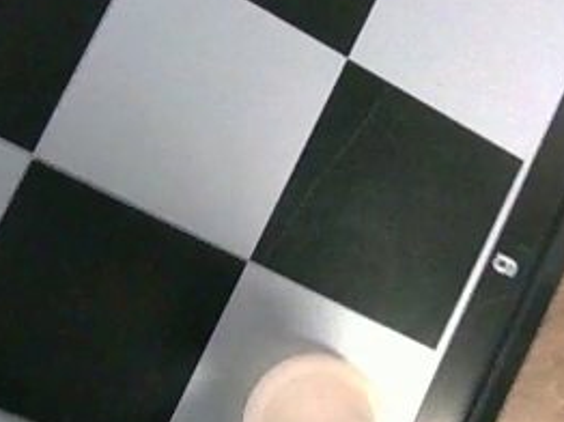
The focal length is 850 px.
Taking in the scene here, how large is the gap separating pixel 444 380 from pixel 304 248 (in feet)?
0.097

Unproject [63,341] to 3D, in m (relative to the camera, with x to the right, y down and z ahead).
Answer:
(-0.028, 0.017, 0.111)

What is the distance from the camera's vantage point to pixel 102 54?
0.362 feet

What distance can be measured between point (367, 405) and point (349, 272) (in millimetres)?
19

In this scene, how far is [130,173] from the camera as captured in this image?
0.367 ft

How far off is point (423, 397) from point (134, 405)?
0.042 metres

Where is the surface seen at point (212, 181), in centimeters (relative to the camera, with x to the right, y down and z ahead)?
(-0.9, -0.4, 11.5)

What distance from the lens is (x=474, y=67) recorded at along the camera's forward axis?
12.4cm

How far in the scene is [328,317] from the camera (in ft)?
0.393

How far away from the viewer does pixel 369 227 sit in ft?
0.396

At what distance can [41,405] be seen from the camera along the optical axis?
111 mm

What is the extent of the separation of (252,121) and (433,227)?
0.101 feet

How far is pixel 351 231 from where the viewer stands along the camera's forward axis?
0.120 meters

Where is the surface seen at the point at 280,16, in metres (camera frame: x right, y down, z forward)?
(0.000, -0.027, 0.116)

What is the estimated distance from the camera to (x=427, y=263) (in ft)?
0.404

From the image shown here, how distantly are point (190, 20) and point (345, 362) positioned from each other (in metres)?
0.052

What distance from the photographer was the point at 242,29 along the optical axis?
0.377ft
